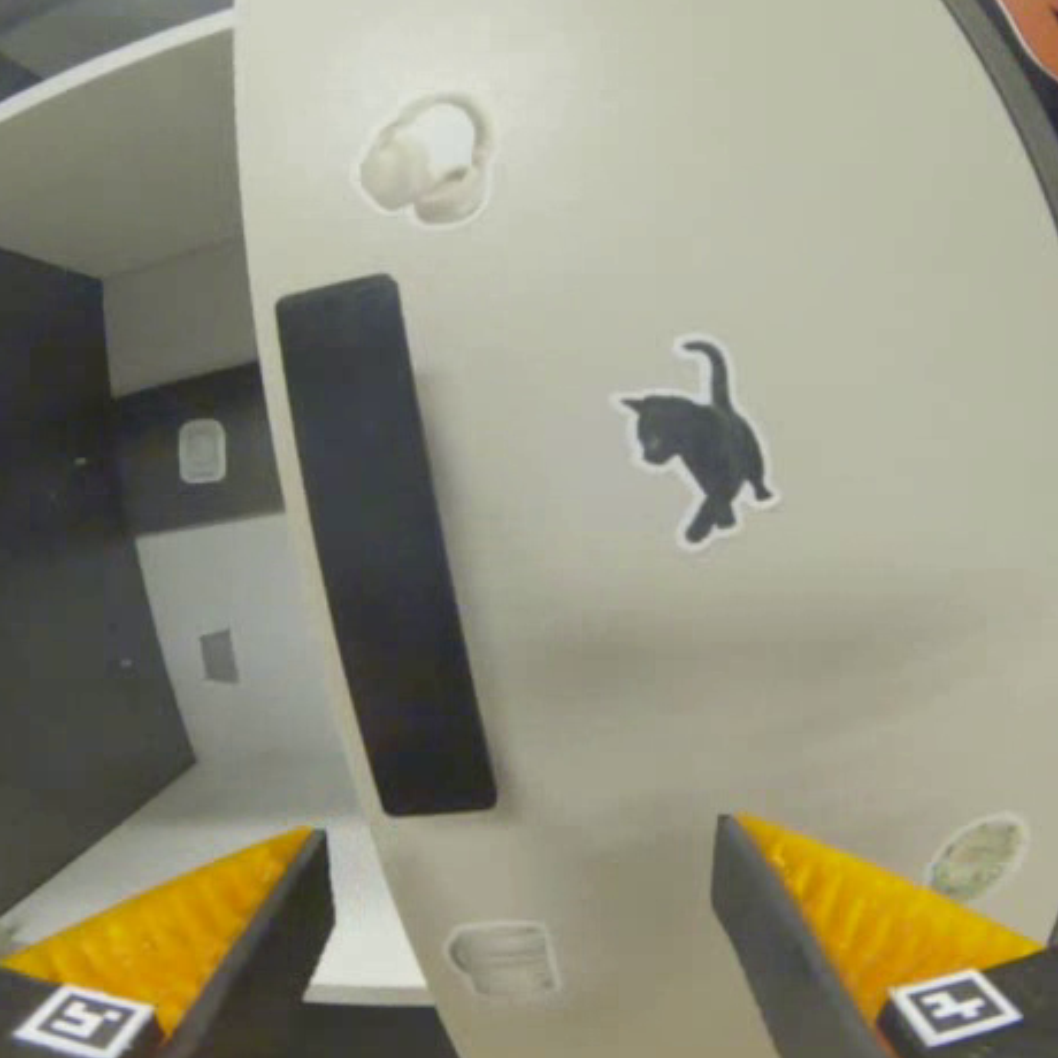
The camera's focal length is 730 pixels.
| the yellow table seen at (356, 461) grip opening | not in frame |
